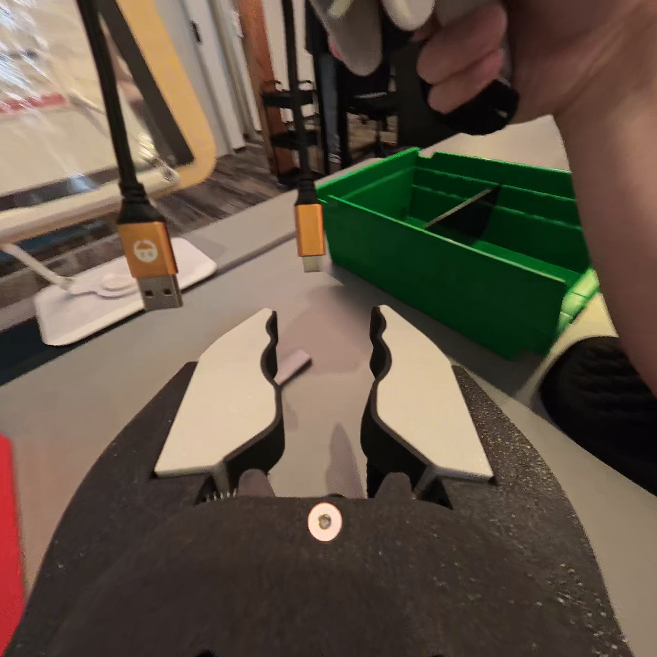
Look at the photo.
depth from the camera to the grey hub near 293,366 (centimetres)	27.5
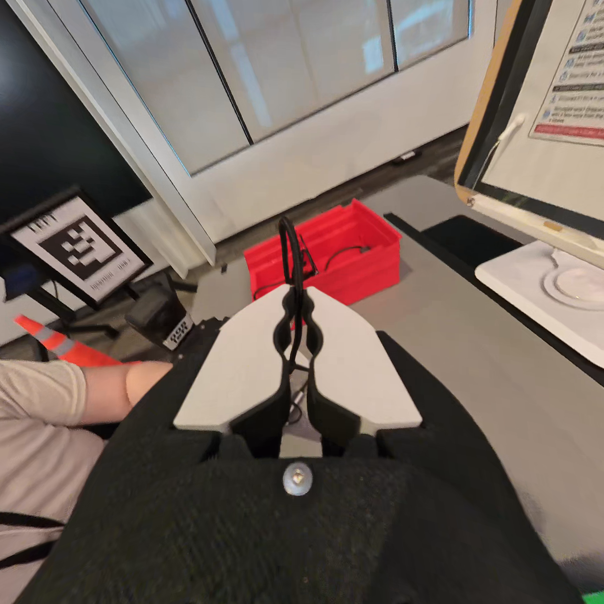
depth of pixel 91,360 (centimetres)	158.4
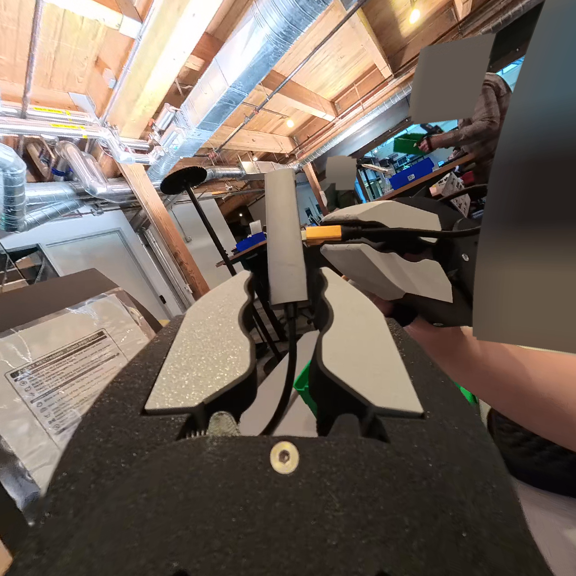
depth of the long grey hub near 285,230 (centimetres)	14.0
